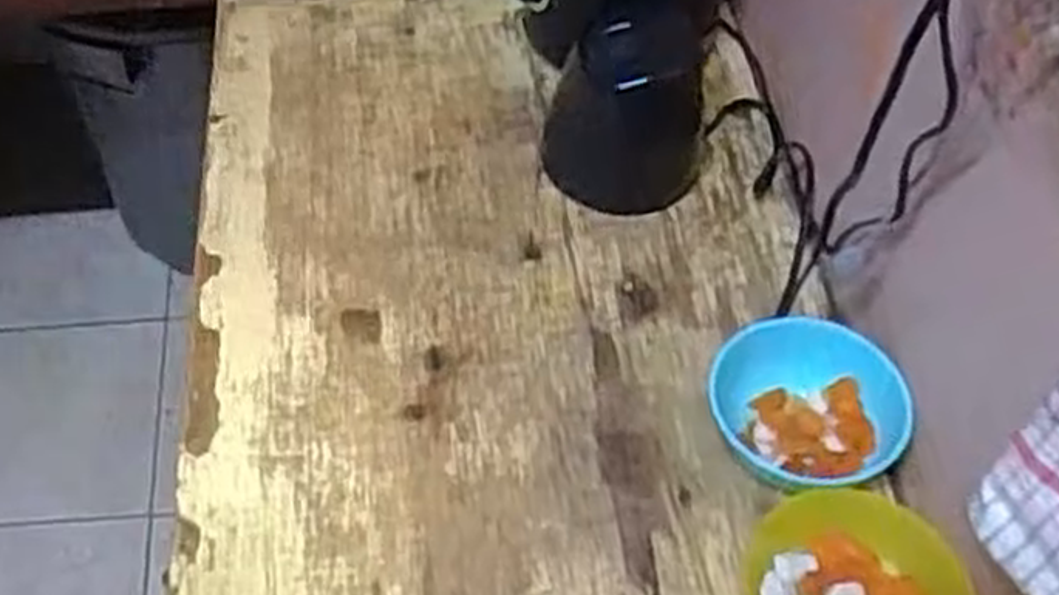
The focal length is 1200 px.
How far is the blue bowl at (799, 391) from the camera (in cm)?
75.0
